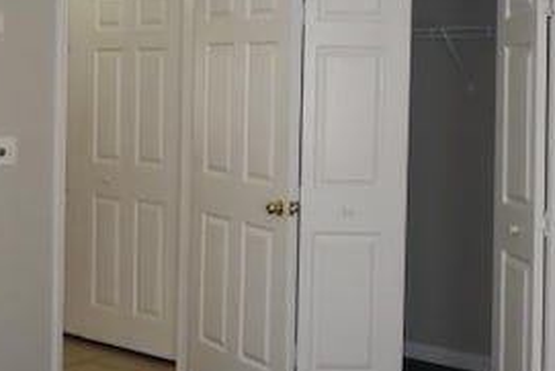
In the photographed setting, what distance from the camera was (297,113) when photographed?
4.34m

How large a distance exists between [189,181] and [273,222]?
0.67 metres

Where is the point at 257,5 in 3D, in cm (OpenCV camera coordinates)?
(-9, -79, 443)

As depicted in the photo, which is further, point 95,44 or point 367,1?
point 95,44

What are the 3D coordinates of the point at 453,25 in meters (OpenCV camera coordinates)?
(0.90, -0.82, 5.27)

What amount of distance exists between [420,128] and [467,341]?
1.12 metres

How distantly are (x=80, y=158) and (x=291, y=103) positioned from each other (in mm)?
1709

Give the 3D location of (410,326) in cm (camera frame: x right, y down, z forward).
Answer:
(71, 75, 559)

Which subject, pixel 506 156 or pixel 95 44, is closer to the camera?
pixel 506 156

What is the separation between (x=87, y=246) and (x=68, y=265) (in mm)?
197

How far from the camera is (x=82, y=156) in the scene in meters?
5.57

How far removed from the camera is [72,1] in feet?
18.1

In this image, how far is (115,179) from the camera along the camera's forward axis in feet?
17.7

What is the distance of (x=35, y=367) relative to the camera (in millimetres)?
4311

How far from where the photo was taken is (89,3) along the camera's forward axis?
5431 millimetres

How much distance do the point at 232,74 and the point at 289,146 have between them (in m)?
0.47

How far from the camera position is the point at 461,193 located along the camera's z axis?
17.5ft

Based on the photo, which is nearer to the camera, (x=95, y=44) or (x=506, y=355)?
(x=506, y=355)

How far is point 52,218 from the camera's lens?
4321 millimetres

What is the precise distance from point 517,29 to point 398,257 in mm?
1125

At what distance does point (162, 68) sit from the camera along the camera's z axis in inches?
201
